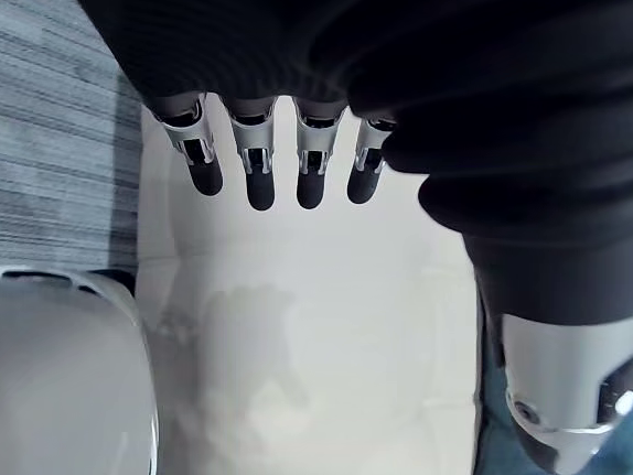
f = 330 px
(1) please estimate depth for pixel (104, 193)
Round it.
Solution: 25 in
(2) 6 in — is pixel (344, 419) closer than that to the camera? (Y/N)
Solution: N
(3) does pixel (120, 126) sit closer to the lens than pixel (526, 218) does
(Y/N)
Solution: N
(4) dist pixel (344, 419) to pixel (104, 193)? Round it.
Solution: 24 in
